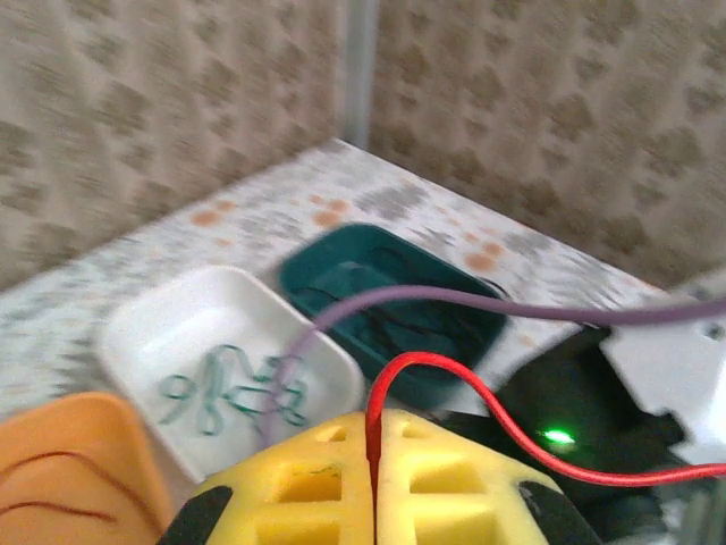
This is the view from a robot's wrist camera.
1. How far away does the surface at (64, 34) sit from the point where this was shot?
1. 18.4 in
2. 11.3 in
1.
2. How far away from the viewer does the surface at (390, 324) sit?
1. 2.7 in
2. 5.4 in
3. 20.7 in
4. 10.5 in
3.
3. Depth-wise, the surface at (618, 192) or the surface at (110, 78): which comes first?
1. the surface at (618, 192)
2. the surface at (110, 78)
2.
4. Camera distance of the surface at (557, 94)?
1. 11.9 in
2. 24.8 in
2.
5. Estimate the camera's range to the surface at (100, 388).
1. 3.6 in
2. 7.9 in
3. 17.4 in
3.
6. Work out how far the surface at (313, 403) is from the camera's viewpoint.
1. 31.0 in
2. 17.5 in
2.
